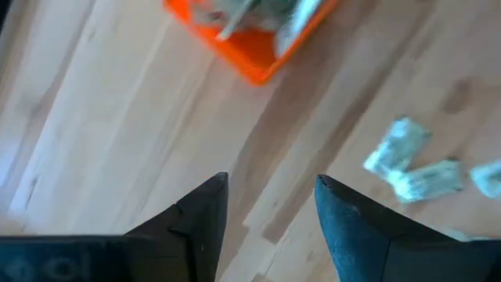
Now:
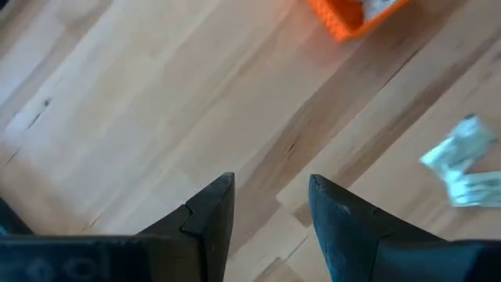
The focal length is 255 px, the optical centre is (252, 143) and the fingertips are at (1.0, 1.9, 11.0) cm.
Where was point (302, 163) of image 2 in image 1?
[259, 189]
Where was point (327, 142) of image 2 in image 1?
[277, 166]
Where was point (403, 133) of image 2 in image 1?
[342, 145]
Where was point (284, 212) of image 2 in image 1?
[253, 235]
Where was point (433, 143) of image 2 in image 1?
[371, 149]
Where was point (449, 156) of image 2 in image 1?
[388, 158]
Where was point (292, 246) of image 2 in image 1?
[267, 262]
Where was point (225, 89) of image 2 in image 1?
[176, 140]
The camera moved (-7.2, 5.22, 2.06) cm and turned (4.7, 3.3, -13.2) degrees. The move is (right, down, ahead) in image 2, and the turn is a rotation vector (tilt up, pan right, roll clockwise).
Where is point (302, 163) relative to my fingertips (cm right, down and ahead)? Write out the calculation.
Match in image 1: (259, 189)
Lens distortion: small
With the camera's turn undone = (259, 189) rotated by (-4.7, -3.3, 13.2) degrees = (231, 210)
Parallax in x = 231 - 302 = -71 px
Pixels from centre = 231 - 252 = -21 px
Depth = (focal length · move right - pixels from centre · move ahead) / parallax = (255 · (-7.2) - (-21) · 2.06) / (-71) = (-1836 - (-43.26)) / (-71) = -1792.74 / (-71) = 25.2 cm
Right of the camera = (x - centre x) · depth / focal length = (302 - 252) · 25.2 / 255 = 4.9 cm
Down from the camera = (y - centre y) · depth / focal length = (163 - 143) · 25.2 / 255 = 2.0 cm
From the fingertips = (right, down, depth) - fingertips = (4.9, 2.0, 25.2) - (1.0, 1.9, 11.0) = (3.9, 0.1, 14.2) cm
Would the fingertips close on that exact spot? no
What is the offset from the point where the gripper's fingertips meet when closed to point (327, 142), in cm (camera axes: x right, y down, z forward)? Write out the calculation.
Match in image 1: (277, 166)
Lens distortion: small
With the camera's turn undone = (277, 166) rotated by (-4.7, -3.3, 13.2) degrees = (254, 190)
Parallax in x = 254 - 327 = -73 px
Pixels from centre = 254 - 252 = 2 px
Depth = (focal length · move right - pixels from centre · move ahead) / parallax = (255 · (-7.2) - 2 · 2.06) / (-73) = (-1836 - 4.12) / (-73) = -1840.12 / (-73) = 25.2 cm
Right of the camera = (x - centre x) · depth / focal length = (327 - 252) · 25.2 / 255 = 7.4 cm
Down from the camera = (y - centre y) · depth / focal length = (142 - 143) · 25.2 / 255 = -0.1 cm
From the fingertips = (right, down, depth) - fingertips = (7.4, -0.1, 25.2) - (1.0, 1.9, 11.0) = (6.4, -2.0, 14.2) cm
Would the fingertips close on that exact spot? no
